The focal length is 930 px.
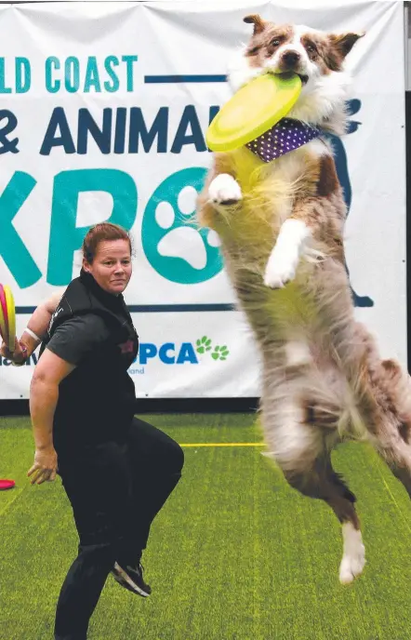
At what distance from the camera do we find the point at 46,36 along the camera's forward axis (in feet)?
26.5

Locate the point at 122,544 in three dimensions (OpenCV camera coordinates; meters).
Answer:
(-0.35, 0.95, 3.90)

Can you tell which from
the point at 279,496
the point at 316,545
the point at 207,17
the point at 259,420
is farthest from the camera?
the point at 207,17

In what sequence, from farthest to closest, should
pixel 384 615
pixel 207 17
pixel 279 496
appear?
pixel 207 17
pixel 279 496
pixel 384 615

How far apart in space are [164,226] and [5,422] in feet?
7.61

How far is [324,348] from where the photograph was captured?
3049mm

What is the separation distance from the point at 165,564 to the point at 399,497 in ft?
6.08

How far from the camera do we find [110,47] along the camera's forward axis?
8.07 meters

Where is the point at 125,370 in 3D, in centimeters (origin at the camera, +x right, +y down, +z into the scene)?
(-33, 20, 375)

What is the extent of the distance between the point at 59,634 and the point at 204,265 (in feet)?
16.1

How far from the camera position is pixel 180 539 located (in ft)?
17.3

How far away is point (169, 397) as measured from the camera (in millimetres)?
8305

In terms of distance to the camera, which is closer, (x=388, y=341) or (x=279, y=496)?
(x=279, y=496)

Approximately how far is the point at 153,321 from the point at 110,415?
463 cm

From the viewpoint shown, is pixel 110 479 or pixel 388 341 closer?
pixel 110 479

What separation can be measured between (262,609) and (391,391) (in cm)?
166

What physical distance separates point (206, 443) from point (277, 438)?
449 cm

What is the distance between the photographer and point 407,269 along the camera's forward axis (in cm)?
830

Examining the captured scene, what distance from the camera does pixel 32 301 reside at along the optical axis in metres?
8.35

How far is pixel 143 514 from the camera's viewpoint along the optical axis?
3992 mm

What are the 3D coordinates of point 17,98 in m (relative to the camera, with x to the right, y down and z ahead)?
(-1.66, -1.95, 8.17)

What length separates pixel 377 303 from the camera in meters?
8.15

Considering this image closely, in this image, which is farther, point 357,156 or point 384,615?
point 357,156
